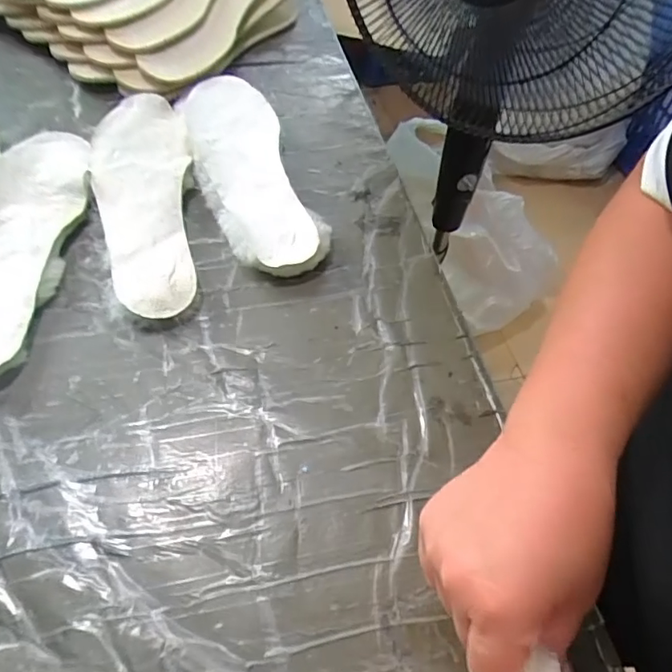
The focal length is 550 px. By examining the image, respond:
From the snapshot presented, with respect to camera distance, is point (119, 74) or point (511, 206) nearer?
point (119, 74)

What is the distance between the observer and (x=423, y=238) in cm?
52.6

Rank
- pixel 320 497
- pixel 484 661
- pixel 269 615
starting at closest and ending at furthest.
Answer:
pixel 484 661
pixel 269 615
pixel 320 497

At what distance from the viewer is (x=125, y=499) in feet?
1.223

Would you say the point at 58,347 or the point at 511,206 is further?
the point at 511,206

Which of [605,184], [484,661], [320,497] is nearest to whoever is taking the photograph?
[484,661]

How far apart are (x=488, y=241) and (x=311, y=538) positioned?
3.707 feet

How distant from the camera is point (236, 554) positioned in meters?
0.359

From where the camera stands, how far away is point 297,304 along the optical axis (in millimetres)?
470

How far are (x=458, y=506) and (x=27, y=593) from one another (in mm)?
265

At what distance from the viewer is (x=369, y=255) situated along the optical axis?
1.662 ft

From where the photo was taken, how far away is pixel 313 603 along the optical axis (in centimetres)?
34.6

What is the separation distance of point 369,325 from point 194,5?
1.402ft

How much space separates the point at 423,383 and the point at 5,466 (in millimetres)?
303

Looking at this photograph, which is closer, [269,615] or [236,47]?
[269,615]

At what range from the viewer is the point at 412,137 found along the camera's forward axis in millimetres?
1320

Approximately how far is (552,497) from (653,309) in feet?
0.377

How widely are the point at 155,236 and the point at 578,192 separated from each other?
168.9 cm

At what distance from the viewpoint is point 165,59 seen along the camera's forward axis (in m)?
0.586

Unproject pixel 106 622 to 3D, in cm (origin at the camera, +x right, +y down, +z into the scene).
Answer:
(-13.7, 17.1, 32.9)

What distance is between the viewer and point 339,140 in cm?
59.8

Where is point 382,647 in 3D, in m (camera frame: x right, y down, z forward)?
(0.028, 0.189, 0.335)

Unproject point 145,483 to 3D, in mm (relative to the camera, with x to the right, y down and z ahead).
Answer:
(-131, 101, 381)
